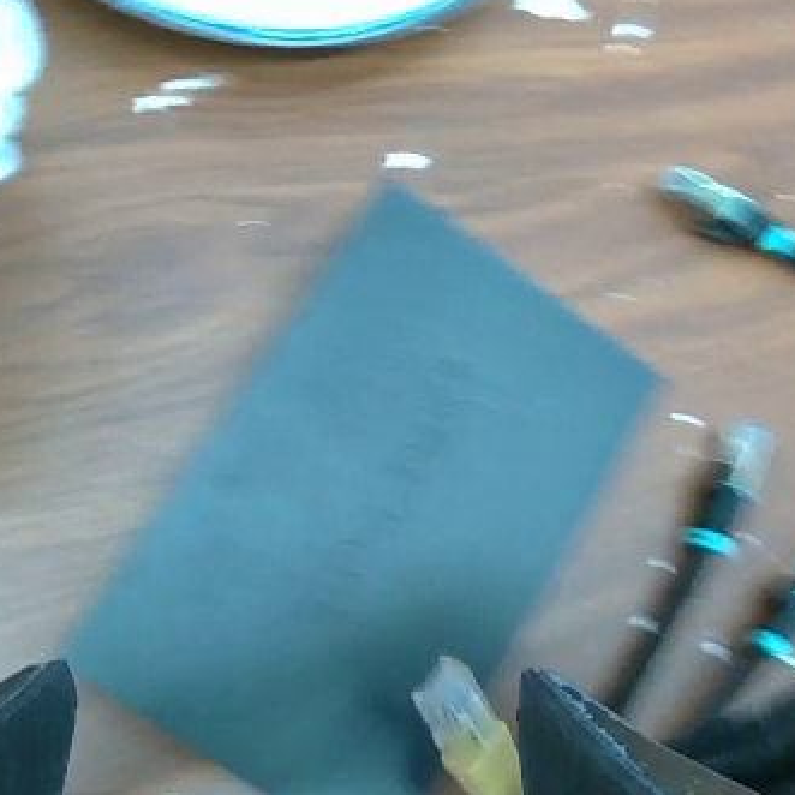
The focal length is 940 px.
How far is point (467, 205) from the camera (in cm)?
29.2
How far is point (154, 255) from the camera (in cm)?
26.9
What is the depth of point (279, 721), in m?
0.24
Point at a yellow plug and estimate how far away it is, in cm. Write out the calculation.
Position in the image: (476, 745)
Edges: (442, 760), (500, 721)
Size in the image = √((500 - 442)² + (760 - 721)²) = 70 px
Real size ≈ 1.4 cm
Depth = focal length · real size / size in the image = 940 · 1.4 / 70 = 18.8 cm
